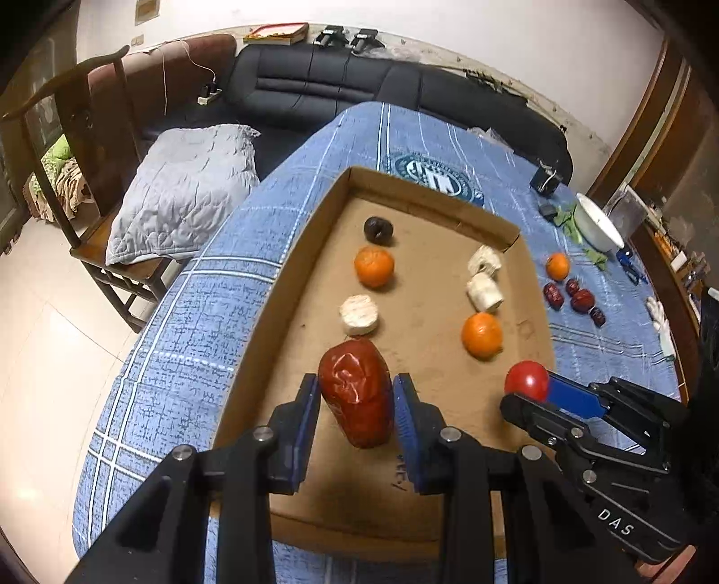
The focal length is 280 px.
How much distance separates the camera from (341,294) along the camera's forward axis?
200 millimetres

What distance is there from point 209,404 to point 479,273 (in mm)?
219

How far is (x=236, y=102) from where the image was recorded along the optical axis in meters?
0.986

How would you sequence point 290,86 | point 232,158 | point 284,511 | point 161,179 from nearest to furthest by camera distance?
point 284,511, point 161,179, point 232,158, point 290,86

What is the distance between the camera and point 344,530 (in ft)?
0.382

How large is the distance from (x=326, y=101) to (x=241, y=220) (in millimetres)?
1137

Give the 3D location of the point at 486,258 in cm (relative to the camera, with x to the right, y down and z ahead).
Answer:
(11.9, -4.7, 22.8)

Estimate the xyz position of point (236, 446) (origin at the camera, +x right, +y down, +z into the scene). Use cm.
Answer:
(-3.4, 4.0, 6.8)

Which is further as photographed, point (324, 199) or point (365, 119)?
point (365, 119)

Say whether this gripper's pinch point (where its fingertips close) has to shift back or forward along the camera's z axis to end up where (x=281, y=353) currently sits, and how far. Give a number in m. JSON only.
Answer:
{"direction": "forward", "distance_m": 0.037}

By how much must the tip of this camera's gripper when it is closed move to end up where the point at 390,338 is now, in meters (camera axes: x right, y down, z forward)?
(0.025, -0.016, 0.057)

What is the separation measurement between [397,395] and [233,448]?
0.210 ft

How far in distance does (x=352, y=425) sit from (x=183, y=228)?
1.904 ft

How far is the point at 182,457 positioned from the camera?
60 millimetres

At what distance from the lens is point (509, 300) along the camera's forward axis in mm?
240

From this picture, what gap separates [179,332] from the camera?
0.153m

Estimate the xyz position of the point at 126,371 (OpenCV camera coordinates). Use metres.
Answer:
(-0.151, 0.041, 0.133)

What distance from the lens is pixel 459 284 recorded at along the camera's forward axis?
23.3 cm

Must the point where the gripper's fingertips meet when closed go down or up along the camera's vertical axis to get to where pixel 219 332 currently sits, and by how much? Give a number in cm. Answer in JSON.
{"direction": "up", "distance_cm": 2.0}

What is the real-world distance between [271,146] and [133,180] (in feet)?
1.946

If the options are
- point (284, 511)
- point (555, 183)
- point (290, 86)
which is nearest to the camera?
point (284, 511)

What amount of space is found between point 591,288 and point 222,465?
463mm

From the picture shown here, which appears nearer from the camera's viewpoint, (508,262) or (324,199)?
(324,199)

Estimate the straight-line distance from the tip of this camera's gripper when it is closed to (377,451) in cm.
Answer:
5.1

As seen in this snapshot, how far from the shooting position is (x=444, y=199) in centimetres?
25.2

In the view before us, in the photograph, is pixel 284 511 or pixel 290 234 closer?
pixel 284 511

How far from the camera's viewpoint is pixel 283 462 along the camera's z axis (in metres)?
0.068
